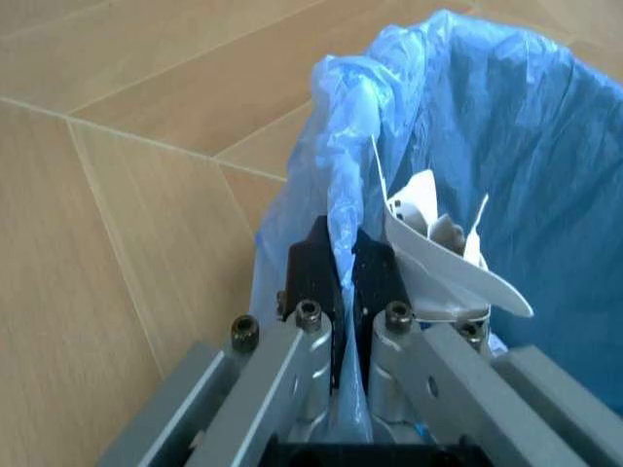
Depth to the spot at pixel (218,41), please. approx. 0.518m
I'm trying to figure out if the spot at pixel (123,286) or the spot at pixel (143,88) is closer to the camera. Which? the spot at pixel (123,286)
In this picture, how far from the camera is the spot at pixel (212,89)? approx. 0.484m
